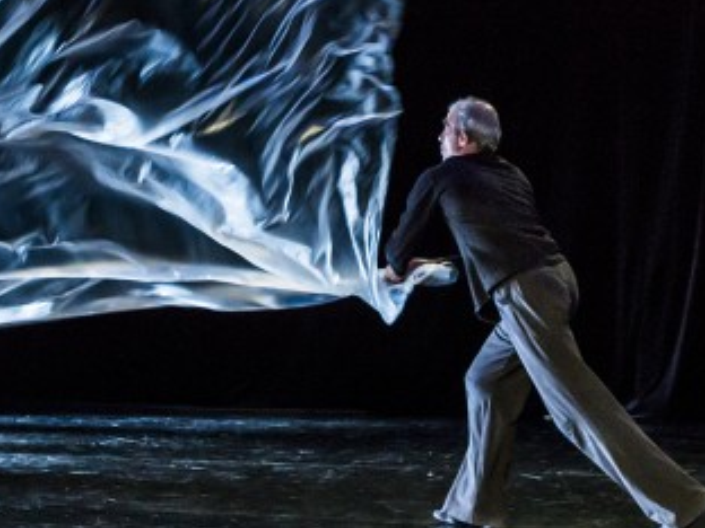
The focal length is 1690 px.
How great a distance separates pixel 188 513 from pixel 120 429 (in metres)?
4.06

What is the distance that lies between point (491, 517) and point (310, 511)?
1.00 meters

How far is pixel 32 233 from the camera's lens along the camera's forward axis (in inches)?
204

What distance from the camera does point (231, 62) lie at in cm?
565

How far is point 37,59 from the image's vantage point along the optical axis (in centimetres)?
539

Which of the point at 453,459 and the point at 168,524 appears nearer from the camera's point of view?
the point at 168,524

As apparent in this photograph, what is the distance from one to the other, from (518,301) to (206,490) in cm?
246

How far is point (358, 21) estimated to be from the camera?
19.8 feet

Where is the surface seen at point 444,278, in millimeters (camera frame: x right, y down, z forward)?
(300, 48, 5547)

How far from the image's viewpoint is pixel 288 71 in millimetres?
5719

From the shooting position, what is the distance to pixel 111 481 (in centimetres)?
816

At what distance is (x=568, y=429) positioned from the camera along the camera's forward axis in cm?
585

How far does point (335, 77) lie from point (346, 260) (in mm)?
854

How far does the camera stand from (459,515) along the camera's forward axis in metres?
6.33

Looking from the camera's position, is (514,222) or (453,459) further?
(453,459)

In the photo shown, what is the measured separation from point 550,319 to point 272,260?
3.70 feet

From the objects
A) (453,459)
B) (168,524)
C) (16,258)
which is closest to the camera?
(16,258)

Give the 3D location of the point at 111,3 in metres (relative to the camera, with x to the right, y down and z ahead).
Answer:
(-0.77, -0.84, 5.48)

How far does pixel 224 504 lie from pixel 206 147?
235 cm

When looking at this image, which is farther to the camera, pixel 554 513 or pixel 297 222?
pixel 554 513

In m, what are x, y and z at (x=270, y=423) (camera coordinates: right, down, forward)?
(-0.53, 1.03, 11.17)

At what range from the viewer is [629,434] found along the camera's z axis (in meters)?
5.75

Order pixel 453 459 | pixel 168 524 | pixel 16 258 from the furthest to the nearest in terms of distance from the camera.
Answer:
pixel 453 459 > pixel 168 524 > pixel 16 258
